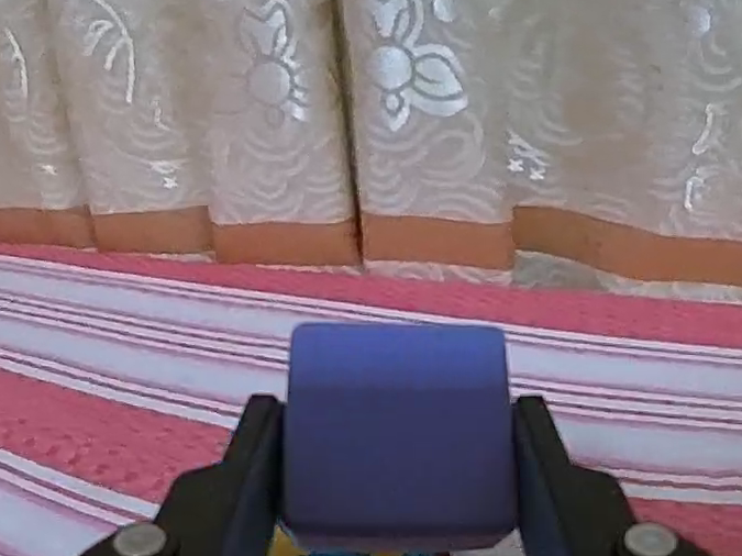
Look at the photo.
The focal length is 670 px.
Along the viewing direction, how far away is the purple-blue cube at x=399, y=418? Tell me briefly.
The camera is 110 millimetres from the purple-blue cube at x=399, y=418.
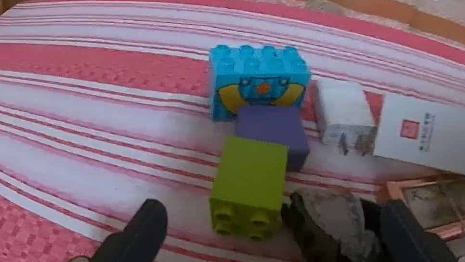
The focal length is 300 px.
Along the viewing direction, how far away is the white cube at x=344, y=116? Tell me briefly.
The camera is 190 millimetres from the white cube at x=344, y=116.
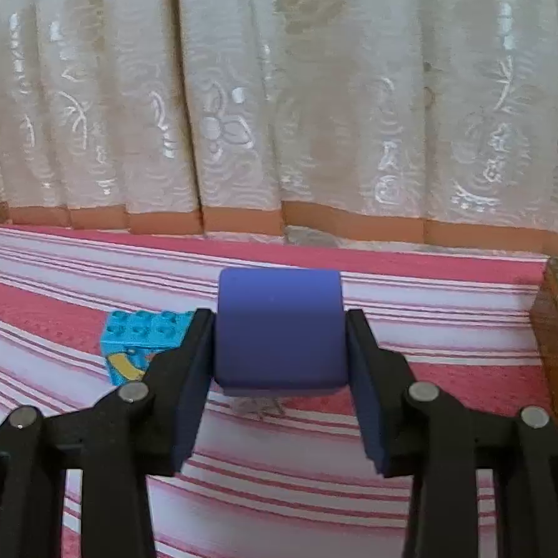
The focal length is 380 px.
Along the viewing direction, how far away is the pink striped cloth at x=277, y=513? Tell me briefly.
The camera is 142 millimetres from the pink striped cloth at x=277, y=513.
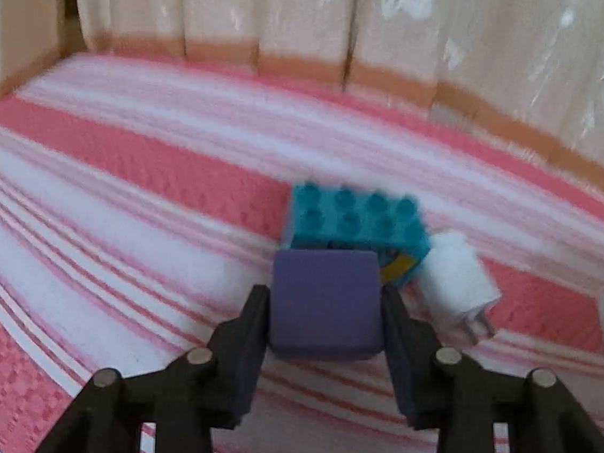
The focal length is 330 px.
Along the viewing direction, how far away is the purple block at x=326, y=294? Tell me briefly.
The camera is 110 millimetres from the purple block at x=326, y=294.
